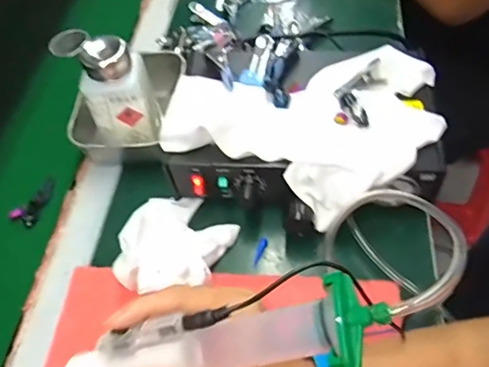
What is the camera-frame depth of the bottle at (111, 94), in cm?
43.3
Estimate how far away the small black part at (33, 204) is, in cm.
46.4
